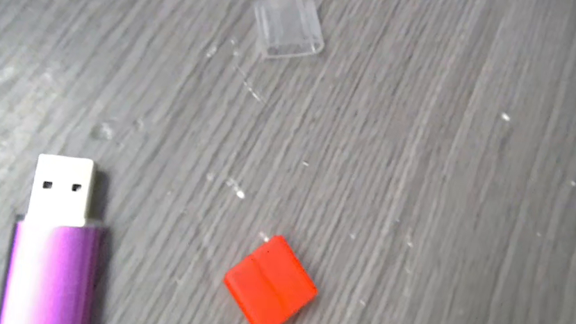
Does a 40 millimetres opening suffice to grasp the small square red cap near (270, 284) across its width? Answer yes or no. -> Yes.
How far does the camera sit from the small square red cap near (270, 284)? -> I'd estimate 10.7 centimetres.
